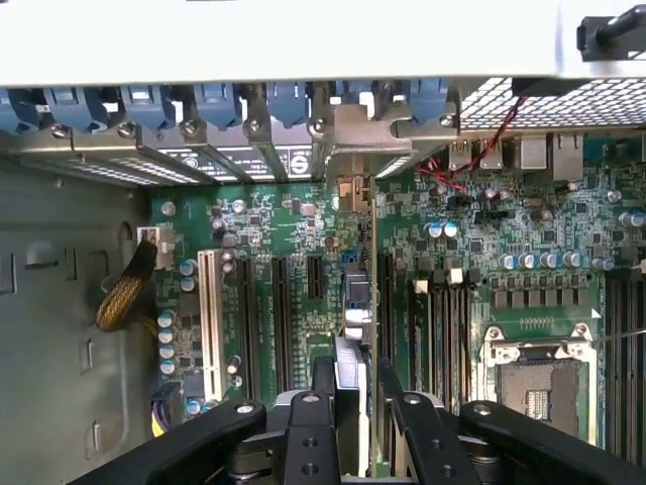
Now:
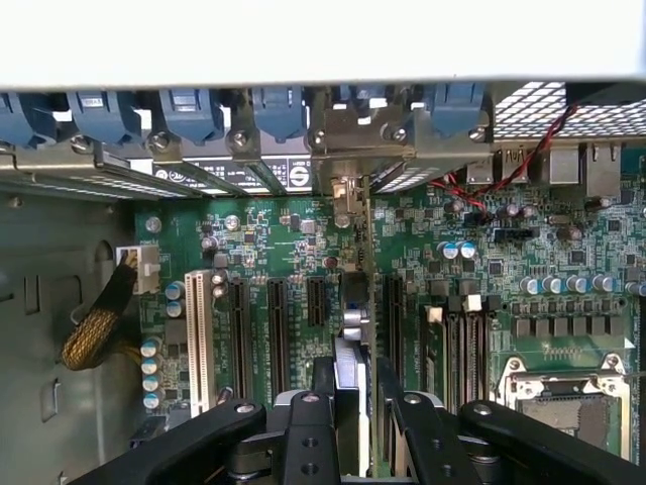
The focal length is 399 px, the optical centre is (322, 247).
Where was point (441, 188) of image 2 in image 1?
[427, 174]
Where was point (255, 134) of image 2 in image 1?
[268, 121]
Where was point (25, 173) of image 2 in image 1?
[77, 154]
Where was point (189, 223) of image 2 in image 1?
[200, 207]
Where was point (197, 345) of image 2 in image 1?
[209, 315]
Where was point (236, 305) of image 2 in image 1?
[244, 280]
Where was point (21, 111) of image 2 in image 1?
[85, 102]
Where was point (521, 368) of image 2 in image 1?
[499, 336]
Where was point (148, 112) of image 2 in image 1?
[181, 104]
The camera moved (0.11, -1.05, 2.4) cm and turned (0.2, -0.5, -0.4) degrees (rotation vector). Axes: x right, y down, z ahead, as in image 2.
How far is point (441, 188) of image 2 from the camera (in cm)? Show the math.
Match in image 1: (427, 174)
Lens distortion: small
Without the rotation = (427, 174) rotated by (-0.2, 0.5, 0.4) degrees = (431, 176)
Shift in y = 176 - 188 = -12 px
Pixels from centre = 176 - 247 = -71 px
Depth = (focal length × move down - pixels from centre × move ahead) / shift = (399 × (-1.05) - (-71) × 2.4) / (-12) = (-418.95 - (-170.4)) / (-12) = -248.55 / (-12) = 20.7 cm
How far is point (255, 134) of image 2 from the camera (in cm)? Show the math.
Match in image 1: (268, 121)
Lens distortion: small
Without the rotation = (268, 121) rotated by (-0.2, 0.5, 0.4) degrees = (272, 122)
Shift in x = 272 - 255 = 17 px
Pixels from centre = 272 - 322 = -50 px
Depth = (focal length × move right - pixels from centre × move ahead) / shift = (399 × 0.11 - (-50) × 2.4) / 17 = (43.89 - (-120)) / 17 = 163.89 / 17 = 9.6 cm
